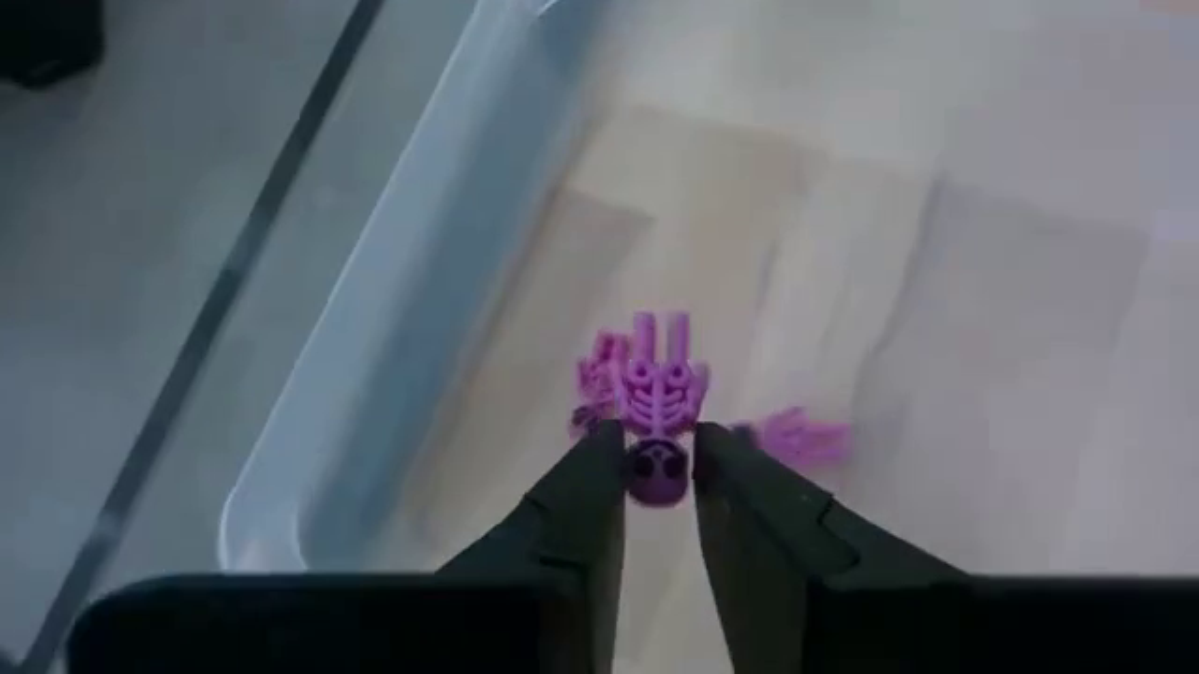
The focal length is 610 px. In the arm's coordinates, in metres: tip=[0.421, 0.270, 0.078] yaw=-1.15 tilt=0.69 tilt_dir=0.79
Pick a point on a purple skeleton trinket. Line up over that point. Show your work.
Purple skeleton trinket: pixel (654, 401)
Going straight down, the gripper lands at: (660, 448)
Gap right in the image: about 0.000 m
Gap up in the image: about 0.008 m
Image right, in the arm's axes = (cos(yaw), sin(yaw)) = (cos(-1.15), sin(-1.15)) = (0.408, -0.913)
Image up, in the arm's axes = (-sin(yaw), cos(yaw)) = (0.913, 0.408)
Move = gap right * image right + gap up * image up = 0.000 * (0.408, -0.913) + 0.008 * (0.913, 0.408) = (0.007, 0.003) m
New position = tip + move = (0.421, 0.270) + (0.007, 0.003) = (0.428, 0.273) m
Length of the move = sqrt(0.007^2 + 0.003^2) = 0.008 m
Lined up before moving (within 0.02 m)? 0.008 < 0.02, so yes
